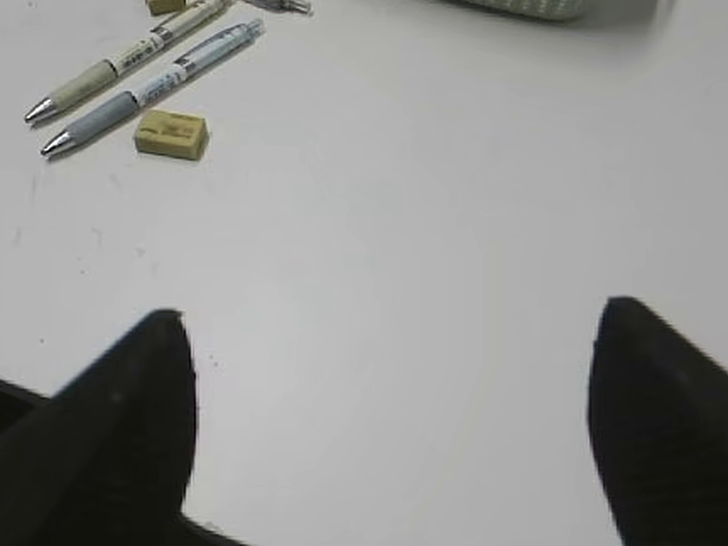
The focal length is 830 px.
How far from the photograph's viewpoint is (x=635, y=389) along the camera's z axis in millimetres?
103

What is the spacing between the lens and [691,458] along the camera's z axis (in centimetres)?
8.9

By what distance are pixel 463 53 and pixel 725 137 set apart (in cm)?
15.6

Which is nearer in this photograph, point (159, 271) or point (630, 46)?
point (159, 271)

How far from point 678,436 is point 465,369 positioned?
27.8 cm

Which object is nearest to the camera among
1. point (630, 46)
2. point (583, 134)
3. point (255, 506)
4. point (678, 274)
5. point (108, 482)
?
point (108, 482)

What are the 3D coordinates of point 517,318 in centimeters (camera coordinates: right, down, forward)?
(7.1, 2.1, 38.4)

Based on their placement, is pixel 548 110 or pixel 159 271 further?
pixel 548 110

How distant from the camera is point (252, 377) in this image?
367 mm

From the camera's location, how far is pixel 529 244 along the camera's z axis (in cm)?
40.6

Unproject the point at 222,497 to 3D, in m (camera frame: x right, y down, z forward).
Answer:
(-0.055, 0.087, 0.340)

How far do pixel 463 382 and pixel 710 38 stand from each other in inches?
11.29

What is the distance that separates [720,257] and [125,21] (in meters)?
0.356

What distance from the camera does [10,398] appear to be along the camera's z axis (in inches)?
14.80

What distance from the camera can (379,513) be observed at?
337 mm

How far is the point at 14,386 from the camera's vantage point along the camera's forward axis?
366 mm

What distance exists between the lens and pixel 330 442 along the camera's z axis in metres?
0.352

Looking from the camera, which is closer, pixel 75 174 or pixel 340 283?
pixel 340 283

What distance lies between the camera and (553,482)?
344 mm

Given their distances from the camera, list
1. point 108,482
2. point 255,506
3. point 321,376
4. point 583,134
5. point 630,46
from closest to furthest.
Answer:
point 108,482 < point 255,506 < point 321,376 < point 583,134 < point 630,46

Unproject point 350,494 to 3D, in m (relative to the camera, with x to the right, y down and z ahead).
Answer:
(-0.005, 0.087, 0.341)

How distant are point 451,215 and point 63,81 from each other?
0.744 feet

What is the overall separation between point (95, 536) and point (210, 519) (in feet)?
0.846
